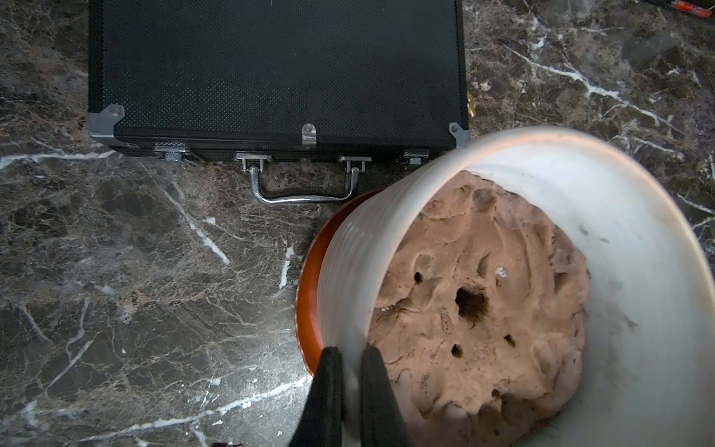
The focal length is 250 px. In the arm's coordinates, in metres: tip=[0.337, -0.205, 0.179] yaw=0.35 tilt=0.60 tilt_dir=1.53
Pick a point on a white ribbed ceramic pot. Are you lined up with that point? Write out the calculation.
White ribbed ceramic pot: at (644, 401)
Going straight down, the gripper lands at: (351, 358)
Offset right in the image: about 0.152 m
Offset up in the image: about -0.035 m
Image right, in the arm's axes = (cos(yaw), sin(yaw)) = (cos(0.35), sin(0.35)) = (0.939, 0.343)
Image up, in the arm's axes = (-sin(yaw), cos(yaw)) = (-0.343, 0.939)
Move = offset right * image right + offset up * image up = 0.152 * (0.939, 0.343) + (-0.035) * (-0.343, 0.939) = (0.155, 0.019) m
Goal = tip + move = (0.337, -0.205) + (0.155, 0.019) = (0.492, -0.186) m
Length of the move = sqrt(0.155^2 + 0.019^2) = 0.156 m
Lined up (within 0.02 m)? 0.156 >= 0.02, so no
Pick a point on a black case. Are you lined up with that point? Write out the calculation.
Black case: at (214, 76)
Going straight down, the gripper lands at: (351, 358)
Offset right in the image: about -0.078 m
Offset up in the image: about 0.156 m
Image right, in the arm's axes = (cos(yaw), sin(yaw)) = (cos(0.35), sin(0.35)) = (0.939, 0.343)
Image up, in the arm's axes = (-sin(yaw), cos(yaw)) = (-0.343, 0.939)
Move = offset right * image right + offset up * image up = -0.078 * (0.939, 0.343) + 0.156 * (-0.343, 0.939) = (-0.127, 0.120) m
Goal = tip + move = (0.337, -0.205) + (-0.127, 0.120) = (0.210, -0.085) m
Length of the move = sqrt((-0.127)^2 + 0.120^2) = 0.175 m
Lined up (within 0.02 m)? 0.175 >= 0.02, so no
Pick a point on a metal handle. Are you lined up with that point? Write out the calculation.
Metal handle: at (353, 171)
Going straight down, the gripper lands at: (351, 358)
Offset right in the image: about 0.042 m
Offset up in the image: about 0.107 m
Image right, in the arm's axes = (cos(yaw), sin(yaw)) = (cos(0.35), sin(0.35)) = (0.939, 0.343)
Image up, in the arm's axes = (-sin(yaw), cos(yaw)) = (-0.343, 0.939)
Move = offset right * image right + offset up * image up = 0.042 * (0.939, 0.343) + 0.107 * (-0.343, 0.939) = (0.003, 0.115) m
Goal = tip + move = (0.337, -0.205) + (0.003, 0.115) = (0.340, -0.090) m
Length of the move = sqrt(0.003^2 + 0.115^2) = 0.115 m
Lined up (within 0.02 m)? 0.115 >= 0.02, so no
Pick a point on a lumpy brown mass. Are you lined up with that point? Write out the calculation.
Lumpy brown mass: at (477, 325)
Going straight down, the gripper lands at: (351, 358)
Offset right in the image: about 0.075 m
Offset up in the image: about -0.001 m
Image right, in the arm's axes = (cos(yaw), sin(yaw)) = (cos(0.35), sin(0.35)) = (0.939, 0.343)
Image up, in the arm's axes = (-sin(yaw), cos(yaw)) = (-0.343, 0.939)
Move = offset right * image right + offset up * image up = 0.075 * (0.939, 0.343) + (-0.001) * (-0.343, 0.939) = (0.071, 0.025) m
Goal = tip + move = (0.337, -0.205) + (0.071, 0.025) = (0.408, -0.180) m
Length of the move = sqrt(0.071^2 + 0.025^2) = 0.075 m
Lined up (within 0.02 m)? 0.075 >= 0.02, so no
